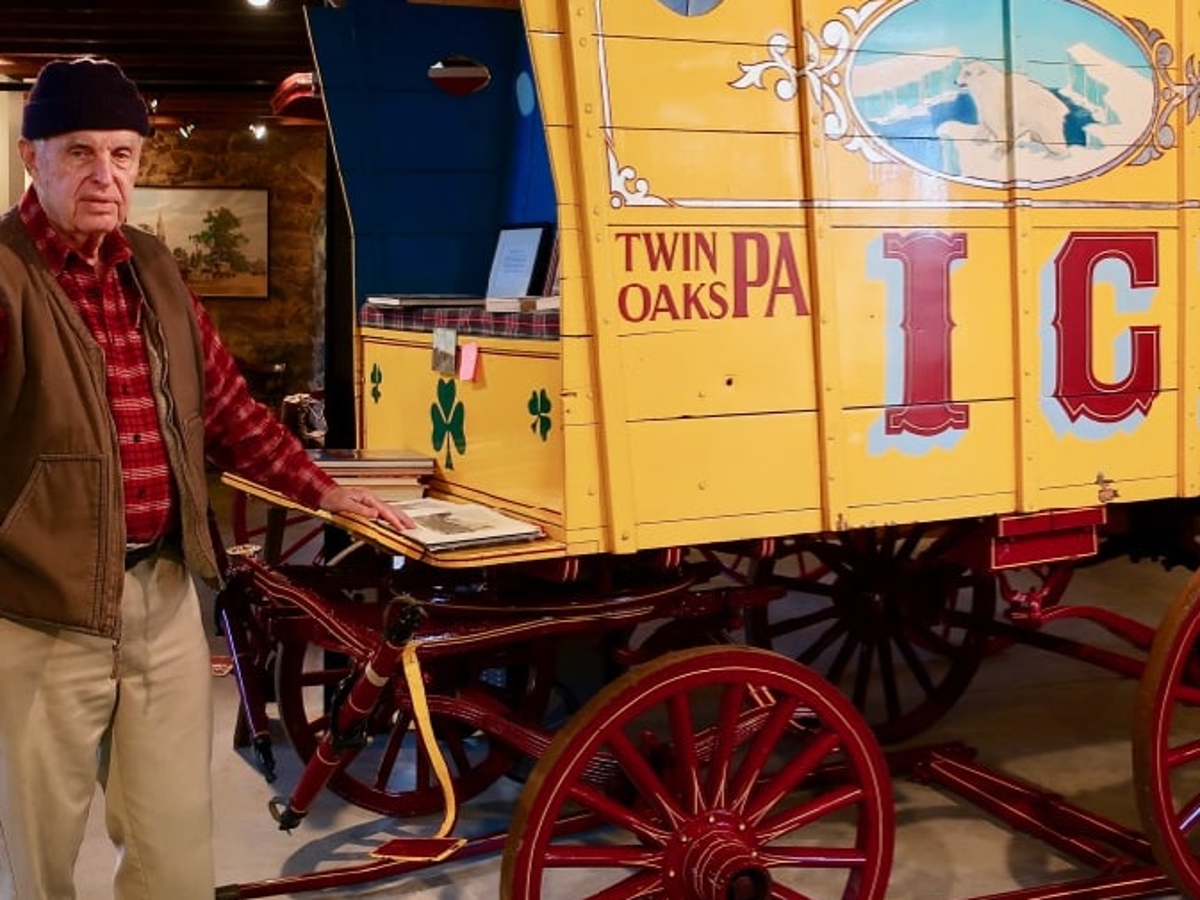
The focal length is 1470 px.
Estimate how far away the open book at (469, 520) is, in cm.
299.2
